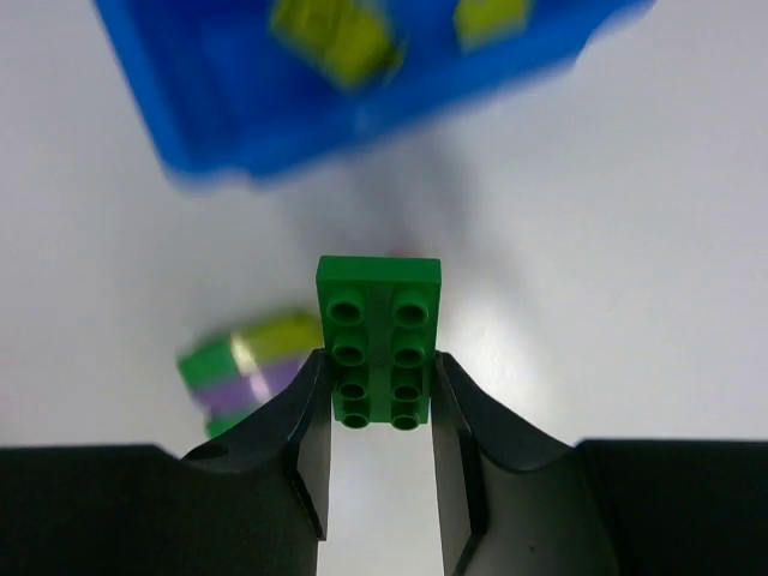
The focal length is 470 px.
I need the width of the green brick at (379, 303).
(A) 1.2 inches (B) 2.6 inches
A
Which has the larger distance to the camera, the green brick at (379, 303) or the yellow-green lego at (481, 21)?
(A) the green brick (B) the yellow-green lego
B
